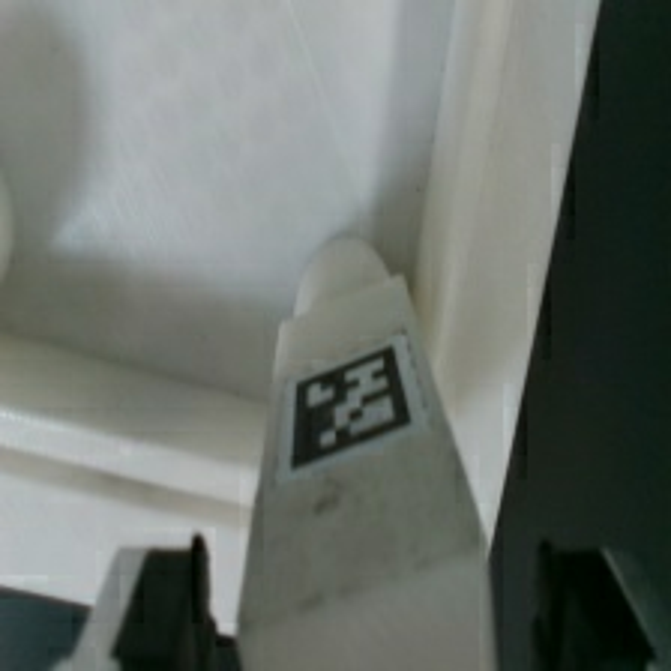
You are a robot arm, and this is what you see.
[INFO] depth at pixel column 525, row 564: 0.17m.
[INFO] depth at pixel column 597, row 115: 0.14m.
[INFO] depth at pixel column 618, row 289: 0.15m.
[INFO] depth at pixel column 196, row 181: 0.14m.
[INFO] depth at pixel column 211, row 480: 0.13m.
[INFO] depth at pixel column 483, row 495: 0.14m.
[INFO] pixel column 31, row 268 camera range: 0.14m.
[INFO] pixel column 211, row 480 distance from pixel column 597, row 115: 0.13m.
